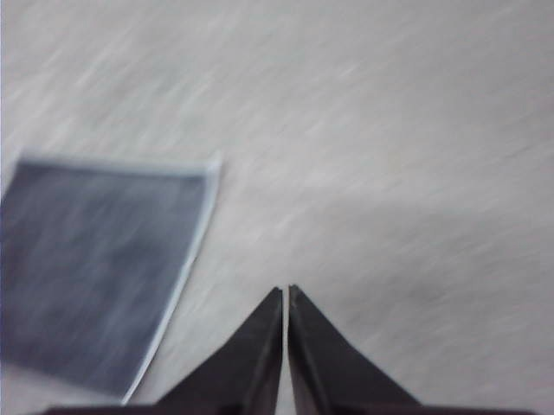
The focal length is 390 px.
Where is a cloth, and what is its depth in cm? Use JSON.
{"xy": [96, 260], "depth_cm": 37.7}
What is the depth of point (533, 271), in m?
0.304
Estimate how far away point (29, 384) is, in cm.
32.8
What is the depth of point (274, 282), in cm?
33.5
